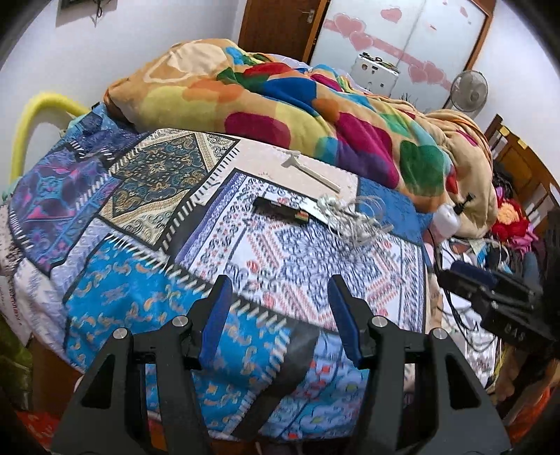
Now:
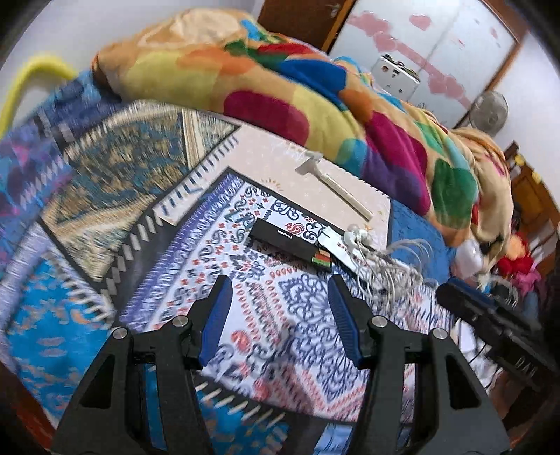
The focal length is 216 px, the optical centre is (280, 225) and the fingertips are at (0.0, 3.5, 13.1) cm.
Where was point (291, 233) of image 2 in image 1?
[281, 203]
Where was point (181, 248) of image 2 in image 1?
[211, 217]
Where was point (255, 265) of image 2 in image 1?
[259, 223]
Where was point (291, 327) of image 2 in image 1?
[285, 258]
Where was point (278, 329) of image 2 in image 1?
[276, 260]
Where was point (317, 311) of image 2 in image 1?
[302, 249]
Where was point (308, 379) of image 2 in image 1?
[300, 293]
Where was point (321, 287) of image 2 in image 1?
[304, 234]
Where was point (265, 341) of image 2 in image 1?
[269, 267]
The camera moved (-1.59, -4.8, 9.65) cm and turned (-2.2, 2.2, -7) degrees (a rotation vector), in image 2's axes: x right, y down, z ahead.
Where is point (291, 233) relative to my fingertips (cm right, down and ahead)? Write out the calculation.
In image 1: (281, 203)
Lens distortion: small
With the camera's turn undone = (281, 203) rotated by (2.2, -2.2, 7) degrees = (276, 194)
Shift in y = 194 - 233 = -39 px
Pixels from centre = 194 - 225 = -31 px
Depth = (focal length × move down - pixels from centre × move ahead) / shift = (216 × (-4.8) - (-31) × 9.65) / (-39) = (-1036.8 - (-299.15)) / (-39) = -737.65 / (-39) = 18.9 cm
Right of the camera = (x - centre x) × depth / focal length = (291 - 280) × 18.9 / 216 = 1.0 cm
Down from the camera = (y - centre y) × depth / focal length = (233 - 225) × 18.9 / 216 = 0.7 cm
From the fingertips = (right, down, depth) - fingertips = (1.0, 0.7, 18.9) - (0.0, 3.5, 13.1) = (1.0, -2.8, 5.8) cm
Between the fingers? no
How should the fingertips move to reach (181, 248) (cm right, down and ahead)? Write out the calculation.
In image 1: (211, 217)
Lens distortion: too large to triangulate
Depth by eye ≈ 15.2 cm
Right of the camera ≈ -7.5 cm
Down from the camera ≈ 1.7 cm
From the fingertips = (right, down, depth) - fingertips = (-7.5, 1.7, 15.2) - (0.0, 3.5, 13.1) = (-7.5, -1.8, 2.1) cm
Between the fingers? no
